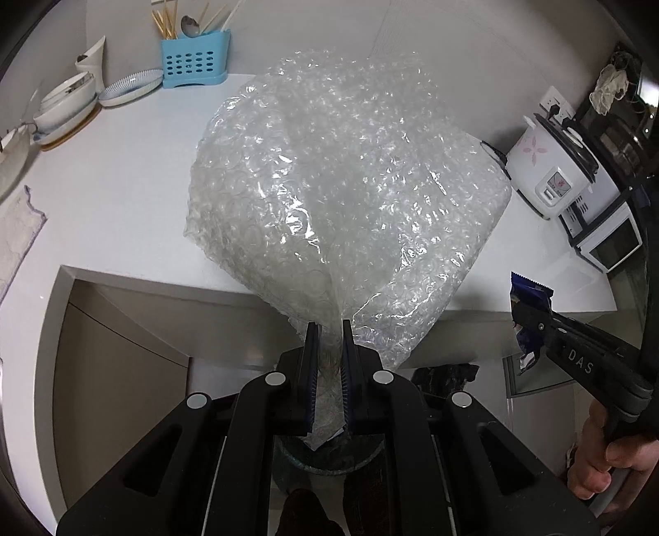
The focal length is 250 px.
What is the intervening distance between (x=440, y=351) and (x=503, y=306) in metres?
0.40

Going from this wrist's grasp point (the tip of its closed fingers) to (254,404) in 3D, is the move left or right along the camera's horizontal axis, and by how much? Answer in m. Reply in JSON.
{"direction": "left", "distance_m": 0.020}

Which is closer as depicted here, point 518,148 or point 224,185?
point 224,185

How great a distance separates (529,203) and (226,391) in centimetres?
118.5

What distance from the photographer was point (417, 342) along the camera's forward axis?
136 millimetres

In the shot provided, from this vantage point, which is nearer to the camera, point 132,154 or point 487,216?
point 487,216

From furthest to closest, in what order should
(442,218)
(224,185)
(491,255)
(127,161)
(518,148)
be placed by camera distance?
(518,148)
(491,255)
(127,161)
(442,218)
(224,185)

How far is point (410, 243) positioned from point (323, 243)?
0.05m

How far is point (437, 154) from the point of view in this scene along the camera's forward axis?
0.496 ft

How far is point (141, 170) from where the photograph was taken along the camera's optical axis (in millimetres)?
260

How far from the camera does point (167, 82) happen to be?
36.8 cm

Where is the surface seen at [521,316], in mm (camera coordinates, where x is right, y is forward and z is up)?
(156, 157, -36)

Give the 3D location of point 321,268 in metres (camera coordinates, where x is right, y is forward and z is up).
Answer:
(-0.003, 0.131, 0.001)

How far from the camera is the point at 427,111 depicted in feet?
0.49

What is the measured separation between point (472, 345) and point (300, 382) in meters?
0.68

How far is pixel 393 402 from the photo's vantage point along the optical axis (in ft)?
0.21

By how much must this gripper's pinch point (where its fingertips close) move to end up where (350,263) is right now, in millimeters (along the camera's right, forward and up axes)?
(13, 5, 39)

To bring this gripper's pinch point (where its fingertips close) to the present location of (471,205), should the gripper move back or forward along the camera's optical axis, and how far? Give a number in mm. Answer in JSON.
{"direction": "forward", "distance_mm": 22}

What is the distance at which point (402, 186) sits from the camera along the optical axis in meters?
0.15

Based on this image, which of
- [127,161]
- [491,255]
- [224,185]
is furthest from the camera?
[491,255]

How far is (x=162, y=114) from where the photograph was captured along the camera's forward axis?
329 millimetres

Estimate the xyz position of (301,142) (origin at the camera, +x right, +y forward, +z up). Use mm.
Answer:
(-15, 137, 77)

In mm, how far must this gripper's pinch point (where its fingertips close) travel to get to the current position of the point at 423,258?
72

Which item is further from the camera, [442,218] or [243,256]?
[442,218]

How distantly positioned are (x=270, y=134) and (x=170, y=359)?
0.74m

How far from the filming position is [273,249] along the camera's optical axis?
0.419 ft

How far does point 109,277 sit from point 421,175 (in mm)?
309
